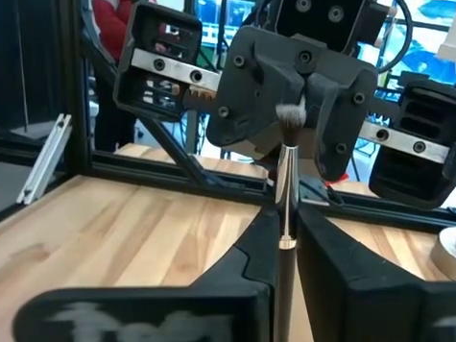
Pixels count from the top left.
In this image, is the brush located at (290, 111) less than 0.07 meters from the tips of the fingers?
yes
